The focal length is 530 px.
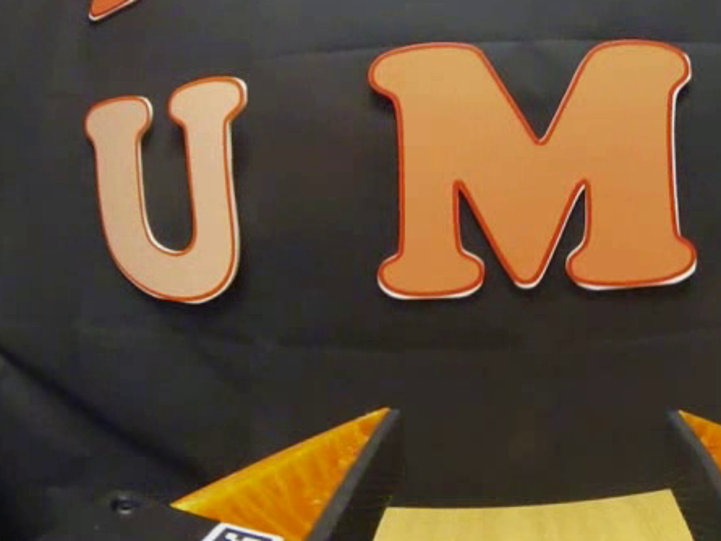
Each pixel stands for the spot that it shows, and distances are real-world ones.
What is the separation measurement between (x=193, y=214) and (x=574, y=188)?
44.4cm

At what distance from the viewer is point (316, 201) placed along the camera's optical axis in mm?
575

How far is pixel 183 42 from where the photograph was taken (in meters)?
0.582

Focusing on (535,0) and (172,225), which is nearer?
(535,0)

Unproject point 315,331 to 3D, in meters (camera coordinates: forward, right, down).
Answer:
(0.621, -0.057, 0.082)

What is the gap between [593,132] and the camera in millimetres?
474

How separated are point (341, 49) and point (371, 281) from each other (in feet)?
0.954

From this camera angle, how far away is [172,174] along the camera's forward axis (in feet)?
2.042

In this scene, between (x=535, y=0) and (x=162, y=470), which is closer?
(x=535, y=0)

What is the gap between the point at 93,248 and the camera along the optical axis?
2.200 feet

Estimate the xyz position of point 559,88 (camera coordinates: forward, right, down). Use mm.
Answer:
(468, 197, -212)

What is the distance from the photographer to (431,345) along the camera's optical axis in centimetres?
58.9

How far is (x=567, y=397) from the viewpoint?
1.843 ft

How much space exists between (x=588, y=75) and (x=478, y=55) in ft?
0.391

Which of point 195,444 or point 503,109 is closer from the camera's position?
point 503,109

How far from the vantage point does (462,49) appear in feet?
1.592

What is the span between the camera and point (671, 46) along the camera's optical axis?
1.386 ft

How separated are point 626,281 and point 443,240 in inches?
8.07

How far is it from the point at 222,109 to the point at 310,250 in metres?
0.212

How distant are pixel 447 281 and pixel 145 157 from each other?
1.391 ft

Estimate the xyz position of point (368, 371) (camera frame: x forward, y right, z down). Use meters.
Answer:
(0.624, 0.005, 0.139)
